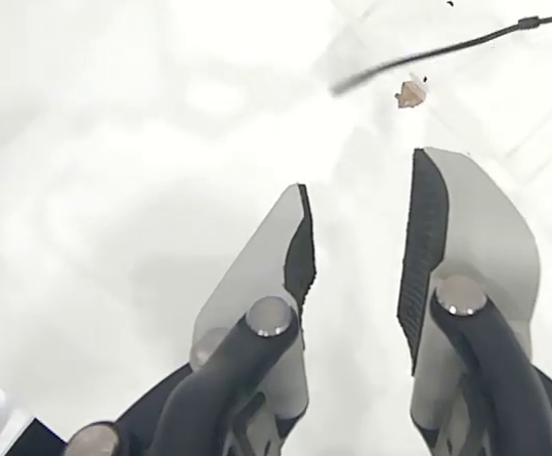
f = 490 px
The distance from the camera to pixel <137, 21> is 22 centimetres.
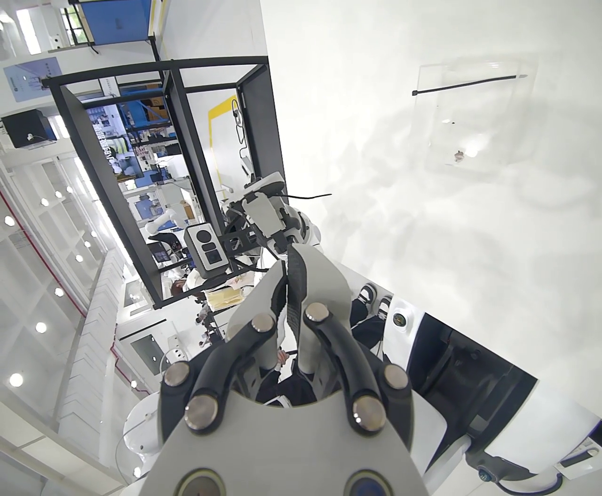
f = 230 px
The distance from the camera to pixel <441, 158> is 27 centimetres.
